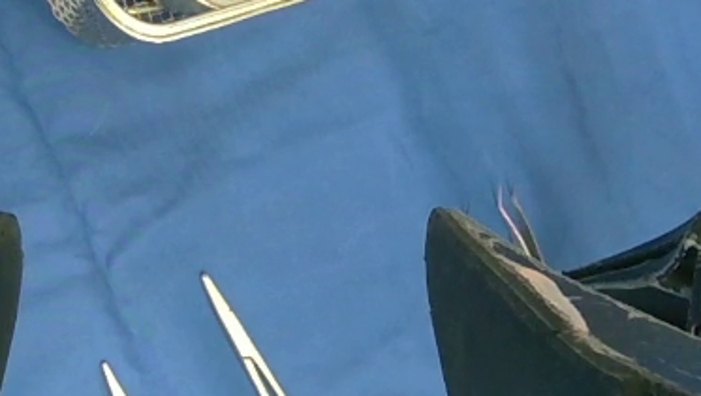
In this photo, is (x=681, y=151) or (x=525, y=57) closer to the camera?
(x=525, y=57)

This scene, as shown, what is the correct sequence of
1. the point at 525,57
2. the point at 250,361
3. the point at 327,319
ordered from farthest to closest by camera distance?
1. the point at 525,57
2. the point at 327,319
3. the point at 250,361

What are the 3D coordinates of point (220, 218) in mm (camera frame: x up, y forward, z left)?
(-9, 366, 59)

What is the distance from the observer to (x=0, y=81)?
1.012 ft

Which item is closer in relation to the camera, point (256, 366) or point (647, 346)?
point (647, 346)

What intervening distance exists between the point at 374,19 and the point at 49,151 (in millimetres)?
182

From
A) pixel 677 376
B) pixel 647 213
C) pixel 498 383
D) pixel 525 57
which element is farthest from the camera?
pixel 647 213

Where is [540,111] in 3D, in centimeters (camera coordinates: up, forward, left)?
(5.1, 48.6, -10.7)

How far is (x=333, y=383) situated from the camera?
401 millimetres

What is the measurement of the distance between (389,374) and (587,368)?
13.37 inches

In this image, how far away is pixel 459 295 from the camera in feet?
0.431

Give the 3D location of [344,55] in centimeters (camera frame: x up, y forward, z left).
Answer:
(7.2, 40.6, 0.4)

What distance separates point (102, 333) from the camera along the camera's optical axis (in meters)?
0.333

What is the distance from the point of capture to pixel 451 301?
13.6 centimetres

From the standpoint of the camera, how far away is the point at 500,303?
0.370 ft

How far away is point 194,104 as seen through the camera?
35.8 cm

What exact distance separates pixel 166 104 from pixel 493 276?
26.0 centimetres

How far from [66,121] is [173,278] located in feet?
0.273

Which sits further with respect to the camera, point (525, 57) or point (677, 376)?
point (525, 57)

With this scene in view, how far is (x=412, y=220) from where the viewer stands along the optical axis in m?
0.431

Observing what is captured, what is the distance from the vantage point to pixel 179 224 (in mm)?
354

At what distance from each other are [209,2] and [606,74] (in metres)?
0.301
